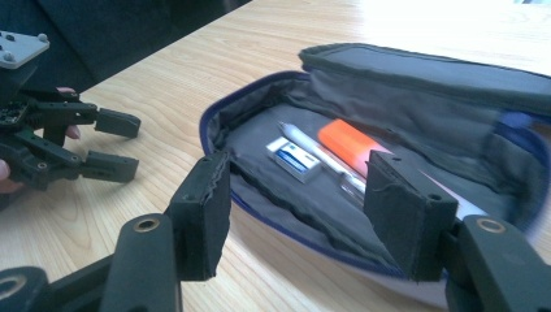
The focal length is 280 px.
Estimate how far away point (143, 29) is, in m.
1.099
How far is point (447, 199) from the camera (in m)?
0.068
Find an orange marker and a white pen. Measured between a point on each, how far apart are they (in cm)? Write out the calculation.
Orange marker: at (343, 139), depth: about 20.6 cm
White pen: at (291, 131), depth: about 23.4 cm
Offset in the image plane: about 3.7 cm
Depth offset = 23.4 - 20.6 = 2.8 cm
Total distance = sqrt(offset in the image plane^2 + depth offset^2) = sqrt(3.7^2 + 2.8^2) = 4.6 cm
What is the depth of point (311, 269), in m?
0.167
